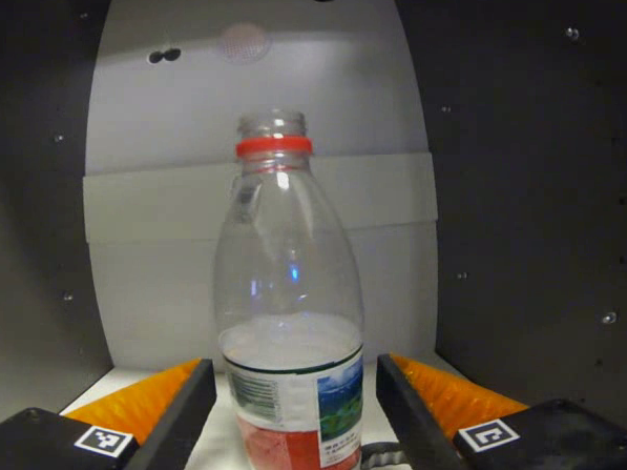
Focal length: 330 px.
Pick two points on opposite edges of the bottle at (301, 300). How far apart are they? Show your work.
Real size: about 5.6 cm
Opposite edges: (213, 309), (361, 295)
Apparent size = sqrt((361 - 213)^2 + (309 - 295)^2) = 149 px
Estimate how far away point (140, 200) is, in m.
0.286
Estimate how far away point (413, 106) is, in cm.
30.7
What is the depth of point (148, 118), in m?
0.299
